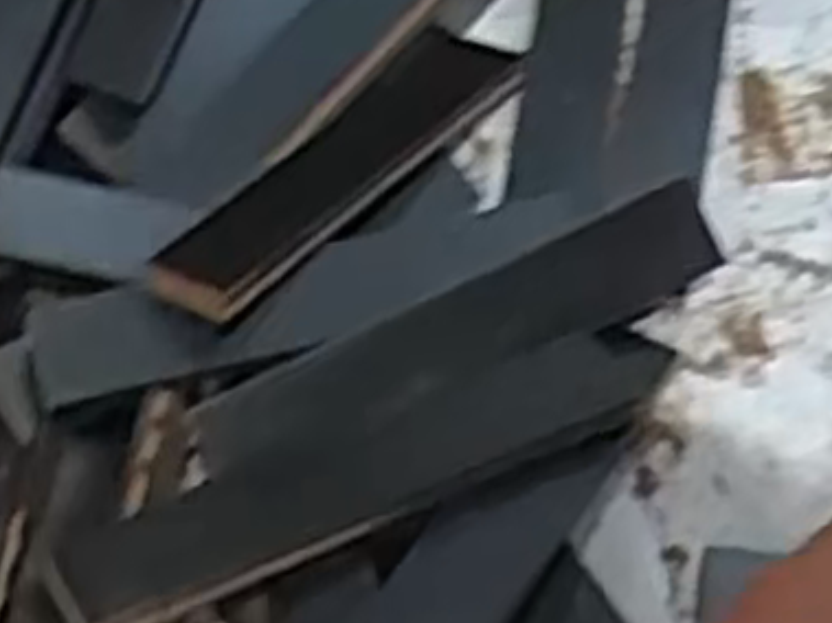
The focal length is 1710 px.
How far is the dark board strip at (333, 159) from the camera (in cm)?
71.3
